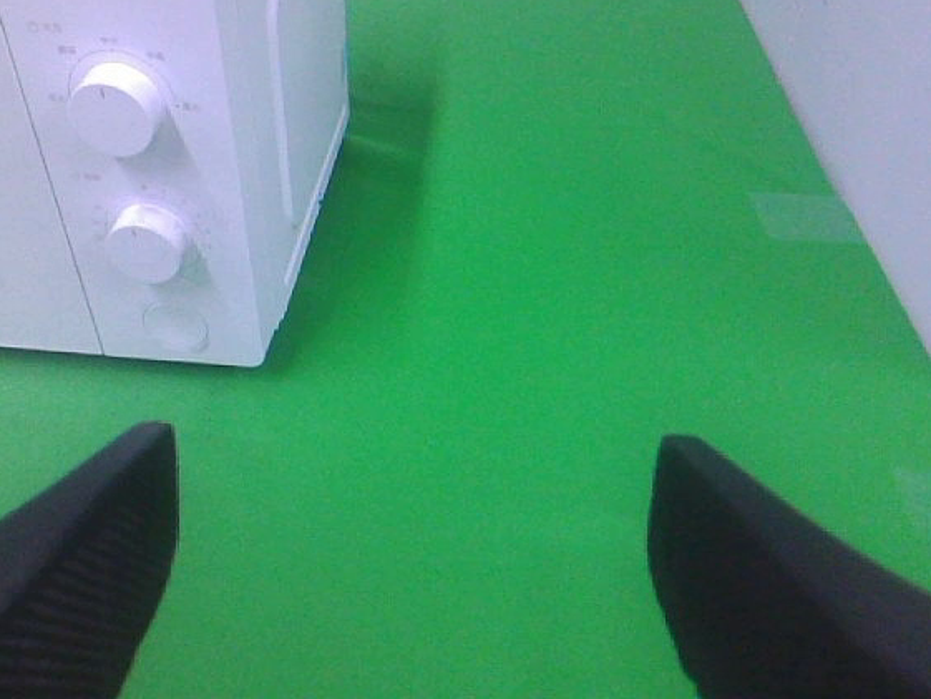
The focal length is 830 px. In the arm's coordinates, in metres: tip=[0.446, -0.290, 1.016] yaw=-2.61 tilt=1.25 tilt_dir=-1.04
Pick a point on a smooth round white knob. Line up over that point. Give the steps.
Smooth round white knob: pixel (115, 105)
Going straight down, the gripper lands: below the picture
Gap right in the picture ≈ -0.122 m
Gap up in the picture ≈ 0.239 m
Picture right, in the arm's axes = (cos(yaw), sin(yaw)) = (cos(-2.61), sin(-2.61)) = (-0.862, -0.507)
Picture up, in the arm's axes = (-sin(yaw), cos(yaw)) = (0.507, -0.862)
Move = gap right × picture right + gap up × picture up = -0.122 × (-0.862, -0.507) + 0.239 × (0.507, -0.862) = (0.226, -0.144) m
Goal = tip + move = (0.446, -0.290) + (0.226, -0.144) = (0.672, -0.434) m
Distance to move = √(0.226² + (-0.144)²) = 0.268 m
Lined up to begin with (within 0.02 m)? 0.268 ≥ 0.02, so no
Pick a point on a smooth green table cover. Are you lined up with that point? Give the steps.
Smooth green table cover: pixel (550, 283)
Going straight down, the gripper lands: below the picture
Gap right in the picture ≈ 0.100 m
Gap up in the picture ≈ 0.347 m
Picture right, in the arm's axes = (cos(yaw), sin(yaw)) = (cos(-2.61), sin(-2.61)) = (-0.862, -0.507)
Picture up, in the arm's axes = (-sin(yaw), cos(yaw)) = (0.507, -0.862)
Move = gap right × picture right + gap up × picture up = 0.100 × (-0.862, -0.507) + 0.347 × (0.507, -0.862) = (0.090, -0.350) m
Goal = tip + move = (0.446, -0.290) + (0.090, -0.350) = (0.536, -0.640) m
Distance to move = √(0.090² + (-0.350)²) = 0.361 m
Lined up (within 0.02 m)? 0.361 ≥ 0.02, so no
